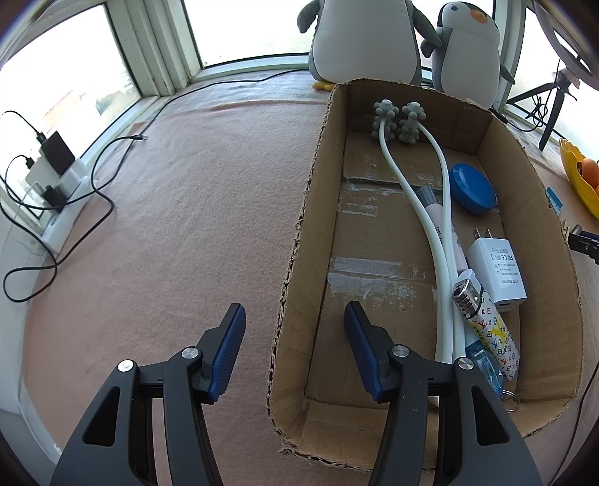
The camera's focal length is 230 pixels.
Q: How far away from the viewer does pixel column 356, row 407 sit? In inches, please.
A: 4.0
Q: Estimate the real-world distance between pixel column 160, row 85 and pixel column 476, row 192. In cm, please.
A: 59.7
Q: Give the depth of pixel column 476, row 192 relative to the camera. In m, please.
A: 0.139
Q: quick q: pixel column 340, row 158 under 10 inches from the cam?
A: Yes
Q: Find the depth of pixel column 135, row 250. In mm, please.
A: 174
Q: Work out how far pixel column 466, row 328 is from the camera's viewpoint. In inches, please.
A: 3.6
